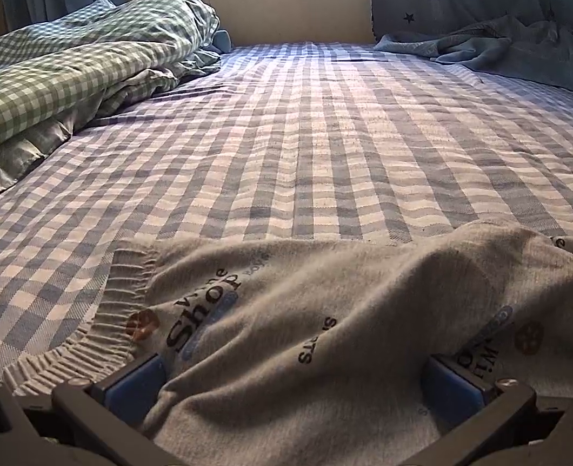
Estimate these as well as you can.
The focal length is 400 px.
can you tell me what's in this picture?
a gripper is at a grey printed garment with a ribbed edge, lying on a checked bed sheet with more bedding bunched up at the back.
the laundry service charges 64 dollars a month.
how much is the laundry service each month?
it's 64 dollars a month.
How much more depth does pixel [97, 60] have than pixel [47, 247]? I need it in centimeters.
25.9 centimetres
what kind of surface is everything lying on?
a bed with a checked sheet
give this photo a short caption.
gripper handling printed clothing on a bed
